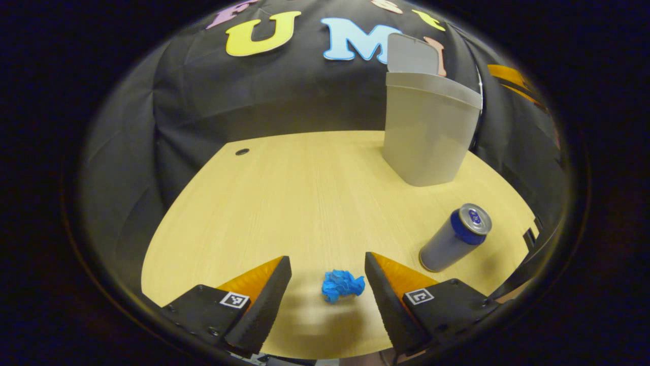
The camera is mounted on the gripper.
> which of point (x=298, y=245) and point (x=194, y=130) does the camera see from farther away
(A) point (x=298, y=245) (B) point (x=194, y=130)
(B) point (x=194, y=130)
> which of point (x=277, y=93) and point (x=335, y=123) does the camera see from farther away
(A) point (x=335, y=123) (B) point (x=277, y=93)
(A) point (x=335, y=123)
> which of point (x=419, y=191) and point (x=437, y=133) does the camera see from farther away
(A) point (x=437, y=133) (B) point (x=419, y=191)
(B) point (x=419, y=191)
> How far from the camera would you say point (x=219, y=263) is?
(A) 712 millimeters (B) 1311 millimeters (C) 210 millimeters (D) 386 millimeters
(C) 210 millimeters
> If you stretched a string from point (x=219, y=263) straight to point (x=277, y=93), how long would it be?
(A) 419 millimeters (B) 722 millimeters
(B) 722 millimeters
